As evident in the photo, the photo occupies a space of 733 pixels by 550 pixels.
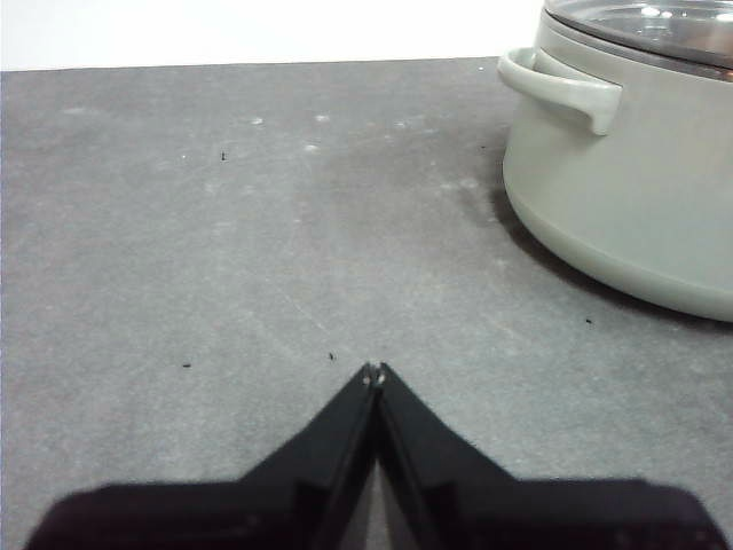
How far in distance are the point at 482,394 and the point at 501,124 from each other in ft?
1.169

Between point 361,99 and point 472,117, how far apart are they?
0.416ft

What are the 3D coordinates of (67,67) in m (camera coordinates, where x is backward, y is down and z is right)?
(-0.651, -0.260, -0.384)

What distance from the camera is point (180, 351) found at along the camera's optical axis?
0.887 feet

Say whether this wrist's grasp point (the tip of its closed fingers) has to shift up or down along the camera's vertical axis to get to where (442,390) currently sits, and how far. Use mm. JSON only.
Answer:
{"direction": "down", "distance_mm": 29}

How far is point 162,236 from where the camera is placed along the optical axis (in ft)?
1.161

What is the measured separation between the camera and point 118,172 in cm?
42.7

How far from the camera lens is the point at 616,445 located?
233 millimetres

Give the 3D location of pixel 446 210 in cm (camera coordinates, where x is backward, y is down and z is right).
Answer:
(-39.3, -5.0, 5.4)

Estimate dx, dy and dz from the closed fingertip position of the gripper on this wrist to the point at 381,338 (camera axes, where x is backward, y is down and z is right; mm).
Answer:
(-149, 7, 4)

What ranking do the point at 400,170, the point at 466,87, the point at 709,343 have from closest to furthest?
the point at 709,343
the point at 400,170
the point at 466,87

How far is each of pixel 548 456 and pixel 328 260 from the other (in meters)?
0.177

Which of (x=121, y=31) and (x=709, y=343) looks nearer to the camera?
(x=709, y=343)

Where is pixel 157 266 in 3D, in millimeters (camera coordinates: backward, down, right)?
(-327, -6, -136)

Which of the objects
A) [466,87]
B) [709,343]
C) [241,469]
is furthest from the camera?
[466,87]

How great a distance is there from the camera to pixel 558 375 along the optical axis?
0.265 metres

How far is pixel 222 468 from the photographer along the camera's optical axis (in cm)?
21.9

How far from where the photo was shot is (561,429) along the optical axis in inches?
9.41

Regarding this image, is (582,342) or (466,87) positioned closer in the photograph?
(582,342)

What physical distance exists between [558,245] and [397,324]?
0.356 ft

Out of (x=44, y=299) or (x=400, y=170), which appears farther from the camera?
(x=400, y=170)

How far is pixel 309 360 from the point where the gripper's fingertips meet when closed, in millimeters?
140

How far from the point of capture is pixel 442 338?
283 mm

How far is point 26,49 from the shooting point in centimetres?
63.3

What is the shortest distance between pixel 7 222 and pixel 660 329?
426 millimetres

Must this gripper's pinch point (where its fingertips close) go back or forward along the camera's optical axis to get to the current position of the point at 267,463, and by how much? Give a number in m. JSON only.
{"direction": "back", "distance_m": 0.049}

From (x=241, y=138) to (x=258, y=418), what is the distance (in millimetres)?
326
